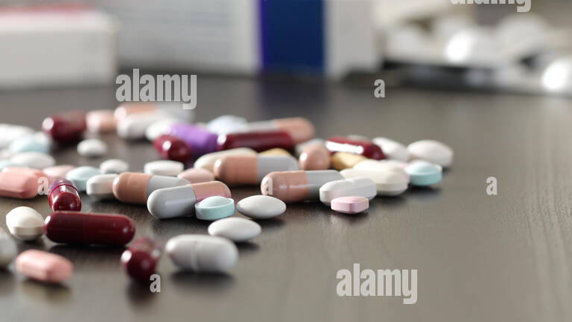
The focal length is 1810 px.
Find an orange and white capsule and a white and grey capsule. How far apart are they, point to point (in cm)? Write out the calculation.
Orange and white capsule: at (297, 184), depth ≈ 41.2 cm
White and grey capsule: at (202, 252), depth ≈ 36.5 cm
Offset across the image ≈ 2.6 cm
Depth offset = 41.2 − 36.5 = 4.7 cm
Total distance = √(offset across the image² + depth offset²) = √(2.6² + 4.7²) = 5.4 cm
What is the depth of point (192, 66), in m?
0.588
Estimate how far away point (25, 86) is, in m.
0.566
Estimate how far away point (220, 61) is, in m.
0.580
